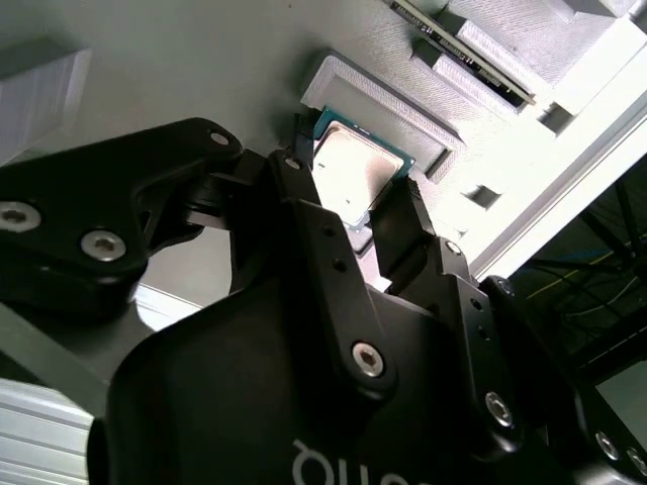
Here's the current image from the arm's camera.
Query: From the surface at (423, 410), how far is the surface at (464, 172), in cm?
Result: 11.5cm
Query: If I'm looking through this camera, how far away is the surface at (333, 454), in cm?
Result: 6.1cm
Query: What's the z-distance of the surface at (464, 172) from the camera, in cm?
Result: 16.5cm
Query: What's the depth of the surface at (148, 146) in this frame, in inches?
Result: 3.7in
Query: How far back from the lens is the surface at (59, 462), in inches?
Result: 12.2in
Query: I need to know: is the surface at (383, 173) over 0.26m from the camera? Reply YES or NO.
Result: NO
